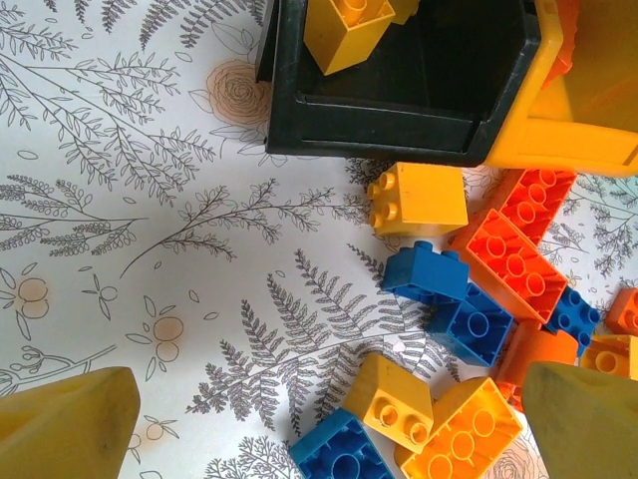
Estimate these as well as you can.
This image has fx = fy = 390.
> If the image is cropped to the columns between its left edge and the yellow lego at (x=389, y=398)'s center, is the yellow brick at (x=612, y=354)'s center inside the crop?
No.
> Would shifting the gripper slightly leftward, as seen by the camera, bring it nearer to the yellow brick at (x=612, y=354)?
No.
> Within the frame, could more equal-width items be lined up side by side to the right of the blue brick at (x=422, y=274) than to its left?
No.
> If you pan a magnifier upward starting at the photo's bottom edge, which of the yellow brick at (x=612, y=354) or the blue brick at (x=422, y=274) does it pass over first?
The yellow brick.
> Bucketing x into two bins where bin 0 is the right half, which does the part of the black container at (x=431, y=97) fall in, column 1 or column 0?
Column 0.
